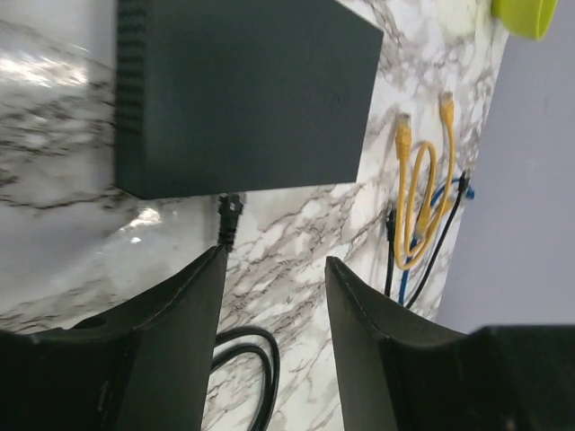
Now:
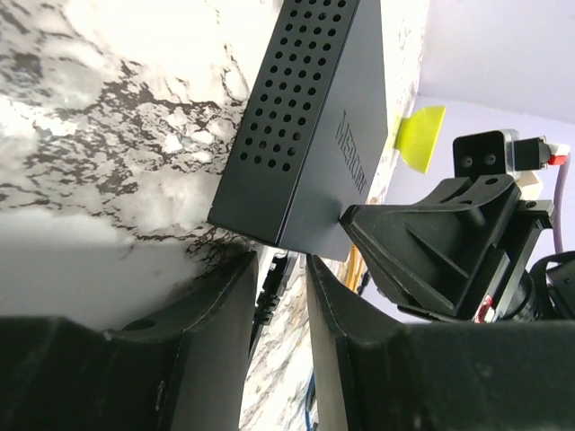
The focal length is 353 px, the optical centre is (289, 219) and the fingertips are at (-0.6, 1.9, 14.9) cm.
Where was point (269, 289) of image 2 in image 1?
[222, 222]
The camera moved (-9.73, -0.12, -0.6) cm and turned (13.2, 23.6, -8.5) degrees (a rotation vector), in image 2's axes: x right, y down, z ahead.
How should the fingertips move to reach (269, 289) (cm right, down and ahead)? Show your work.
In image 1: (222, 222)
Lens distortion: small
With the camera's turn undone = (222, 222) rotated by (-13.2, -23.6, 8.5) degrees = (36, 290)
Shift in x = 36 - 269 = -233 px
Pixels from centre = 36 - 289 = -253 px
Depth = (focal length · move right - pixels from centre · move ahead) / shift = (353 · (-9.73) - (-253) · (-0.6)) / (-233) = (-3434.69 - 151.8) / (-233) = -3586.49 / (-233) = 15.4 cm
Right of the camera = (x - centre x) · depth / focal length = (269 - 289) · 15.4 / 353 = -0.9 cm
Down from the camera = (y - centre y) · depth / focal length = (289 - 219) · 15.4 / 353 = 3.1 cm
Offset = (right, down, depth) - fingertips = (-0.9, 3.1, 15.4) - (-0.6, 1.9, 14.9) = (-0.3, 1.2, 0.5) cm
Is that point where the fingertips would close? maybe
